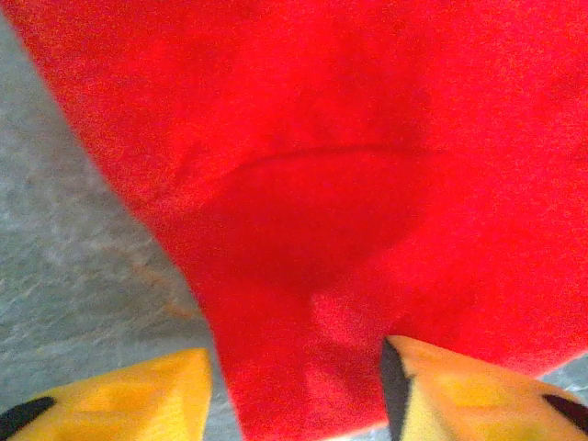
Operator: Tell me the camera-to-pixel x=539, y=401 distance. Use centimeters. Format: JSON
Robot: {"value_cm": 6.0}
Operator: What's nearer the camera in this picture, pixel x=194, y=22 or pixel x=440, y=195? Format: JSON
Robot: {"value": "pixel x=194, y=22"}
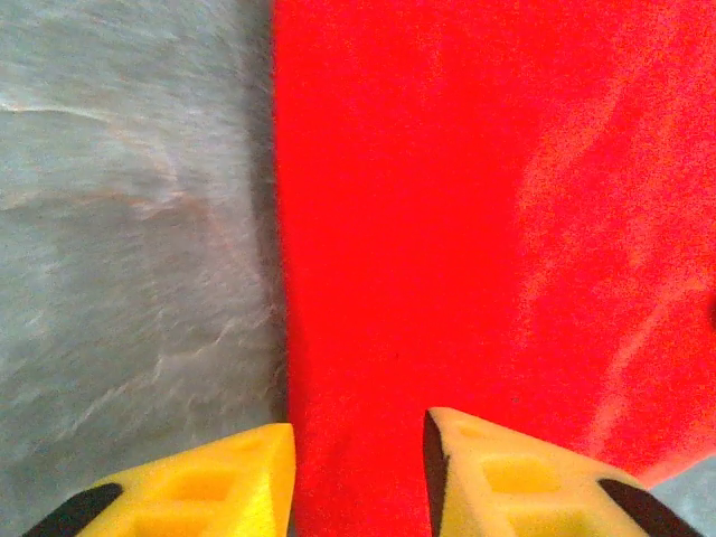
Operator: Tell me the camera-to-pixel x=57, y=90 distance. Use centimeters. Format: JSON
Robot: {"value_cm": 8.8}
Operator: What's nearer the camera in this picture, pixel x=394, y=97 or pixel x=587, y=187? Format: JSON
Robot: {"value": "pixel x=394, y=97"}
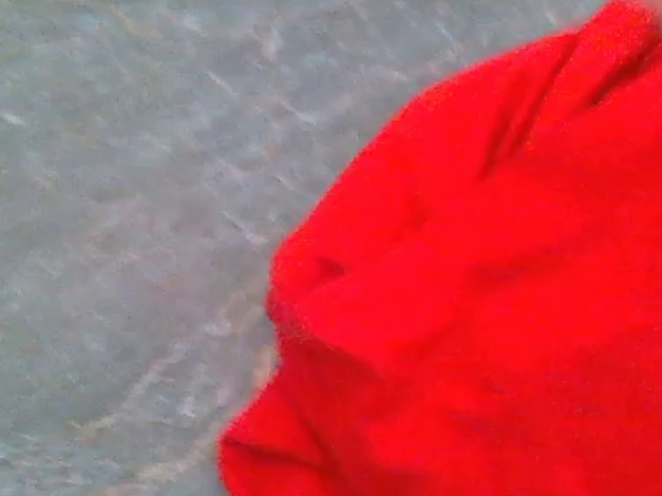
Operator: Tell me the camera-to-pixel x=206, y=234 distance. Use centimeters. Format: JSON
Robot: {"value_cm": 31.4}
